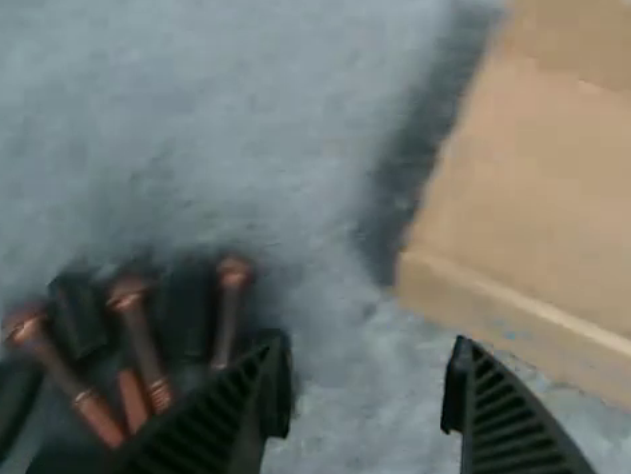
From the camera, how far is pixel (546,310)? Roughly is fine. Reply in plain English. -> It's about 187 mm away.
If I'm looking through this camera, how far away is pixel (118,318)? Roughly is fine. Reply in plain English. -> Maybe 239 mm.
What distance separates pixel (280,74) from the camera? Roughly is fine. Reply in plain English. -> 296 mm, roughly.
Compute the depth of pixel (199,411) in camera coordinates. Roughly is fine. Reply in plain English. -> I'd say 102 mm.
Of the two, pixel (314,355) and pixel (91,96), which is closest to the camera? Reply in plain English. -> Pixel (314,355) is nearer the lens.
